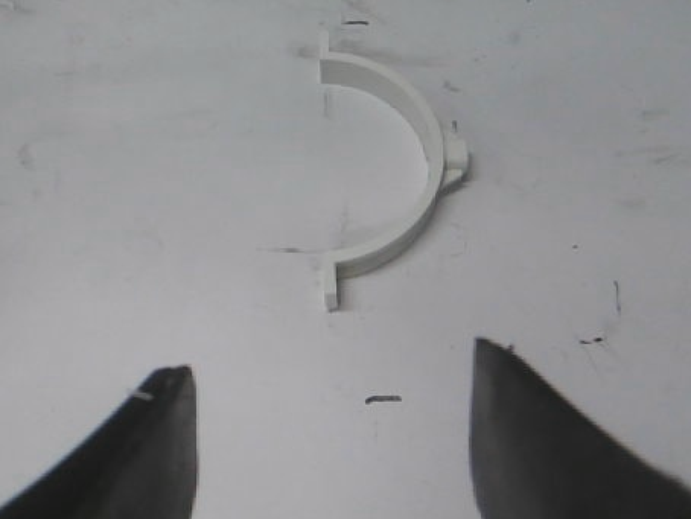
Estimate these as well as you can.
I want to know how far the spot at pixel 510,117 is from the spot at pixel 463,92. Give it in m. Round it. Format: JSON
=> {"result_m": 0.03}
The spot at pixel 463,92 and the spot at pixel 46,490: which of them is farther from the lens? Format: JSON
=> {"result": "spot at pixel 463,92"}
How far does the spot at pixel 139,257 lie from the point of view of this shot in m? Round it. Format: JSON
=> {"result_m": 0.36}
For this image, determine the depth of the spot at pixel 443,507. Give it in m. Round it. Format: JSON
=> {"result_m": 0.32}
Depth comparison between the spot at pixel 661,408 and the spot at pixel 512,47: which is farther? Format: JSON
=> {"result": "spot at pixel 512,47"}
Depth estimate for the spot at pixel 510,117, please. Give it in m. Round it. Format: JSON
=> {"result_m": 0.40}
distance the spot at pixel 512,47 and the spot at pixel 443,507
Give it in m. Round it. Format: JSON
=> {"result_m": 0.25}
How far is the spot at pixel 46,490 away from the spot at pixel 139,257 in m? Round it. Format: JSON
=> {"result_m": 0.29}
